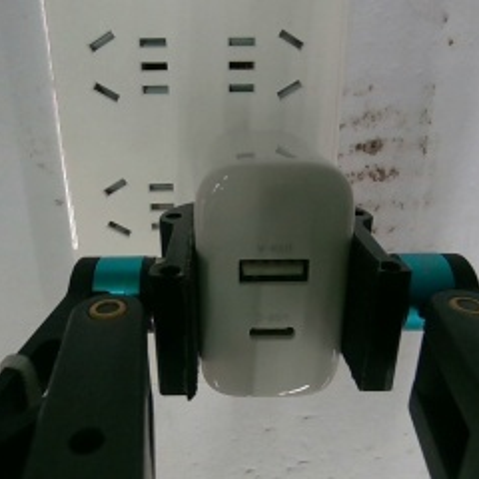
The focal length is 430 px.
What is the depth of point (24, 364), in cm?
7.1
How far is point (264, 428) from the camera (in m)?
0.210
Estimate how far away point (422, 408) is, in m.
0.077
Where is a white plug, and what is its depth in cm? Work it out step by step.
Location: (274, 214)
Endpoints: (198, 265), (346, 265)
Size in pixels = 346 - 198 = 148 px
Actual size ~ 3.2 cm
Depth = focal length * actual size / size in pixels = 430 * 3.2 / 148 = 9.3 cm
